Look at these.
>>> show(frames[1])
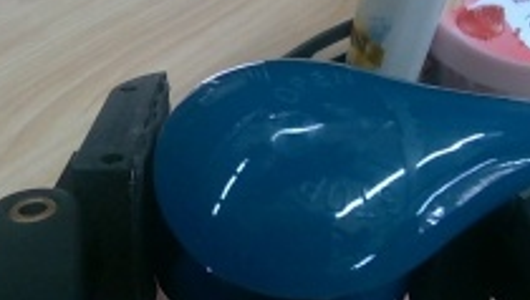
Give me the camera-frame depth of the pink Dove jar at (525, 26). 27.6 cm
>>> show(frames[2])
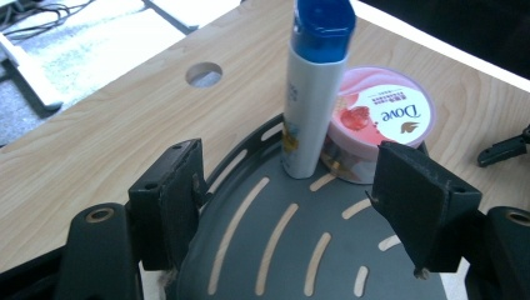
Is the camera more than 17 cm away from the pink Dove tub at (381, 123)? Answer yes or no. Yes
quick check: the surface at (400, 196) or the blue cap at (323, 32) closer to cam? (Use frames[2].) The surface at (400, 196)
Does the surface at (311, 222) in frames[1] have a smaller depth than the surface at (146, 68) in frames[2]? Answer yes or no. Yes
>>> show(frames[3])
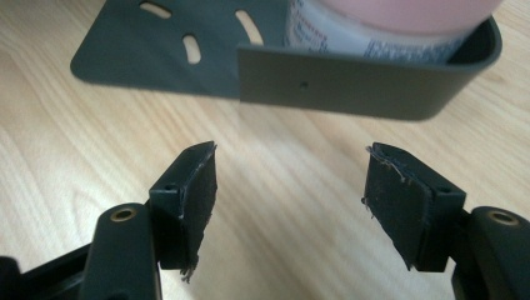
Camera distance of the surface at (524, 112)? 15.7 cm
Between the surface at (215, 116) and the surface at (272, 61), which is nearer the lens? The surface at (272, 61)
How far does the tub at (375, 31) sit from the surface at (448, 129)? 7.9 cm
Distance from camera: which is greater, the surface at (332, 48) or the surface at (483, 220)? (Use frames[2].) The surface at (332, 48)
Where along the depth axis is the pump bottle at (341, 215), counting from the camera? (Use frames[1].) 7.0 cm
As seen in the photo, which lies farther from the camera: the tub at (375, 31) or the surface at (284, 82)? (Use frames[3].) The surface at (284, 82)
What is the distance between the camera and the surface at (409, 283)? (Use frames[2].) 22.4 cm
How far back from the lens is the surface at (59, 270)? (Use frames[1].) 6.0 cm
